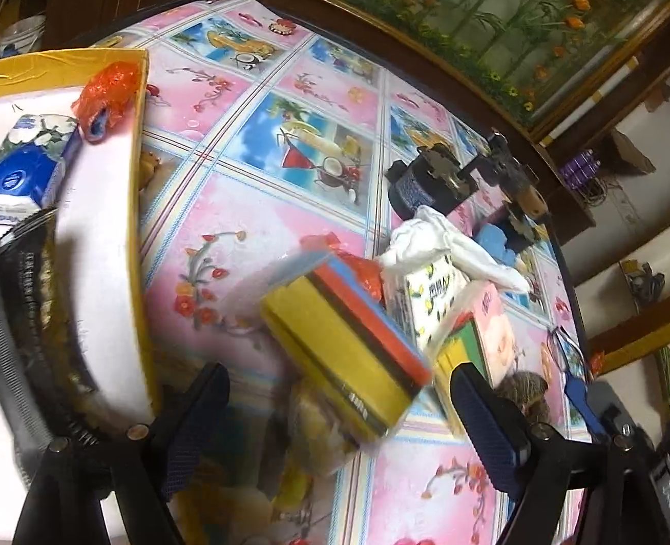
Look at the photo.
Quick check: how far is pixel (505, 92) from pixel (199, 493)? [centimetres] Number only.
158.1
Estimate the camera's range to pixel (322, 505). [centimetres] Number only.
13.8
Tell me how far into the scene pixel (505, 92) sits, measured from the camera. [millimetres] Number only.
1097
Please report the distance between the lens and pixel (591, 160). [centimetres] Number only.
107.5
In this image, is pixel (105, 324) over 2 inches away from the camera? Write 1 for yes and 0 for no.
1
